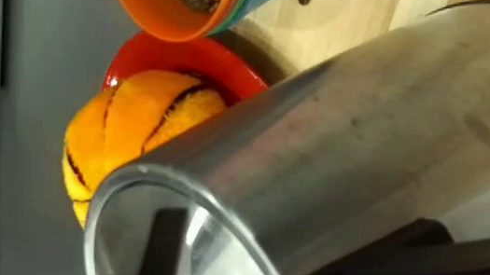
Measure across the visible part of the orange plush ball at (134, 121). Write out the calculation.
Physical size ≈ 12.0 cm
Edge pixels: (64, 180), (191, 76)
Apparent size = √((191 - 64)² + (180 - 76)²) = 164 px
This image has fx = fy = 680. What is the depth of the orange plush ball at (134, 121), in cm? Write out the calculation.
Distance from the camera = focal length · physical size / apparent size = 680 · 12.0 / 164 = 49.8 cm
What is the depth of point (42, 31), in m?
2.92
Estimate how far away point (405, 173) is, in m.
0.22
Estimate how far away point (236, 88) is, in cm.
46.8
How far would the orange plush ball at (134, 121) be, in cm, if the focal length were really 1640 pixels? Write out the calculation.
Distance from the camera = focal length · physical size / apparent size = 1640 · 12.0 / 164 = 120.0 cm
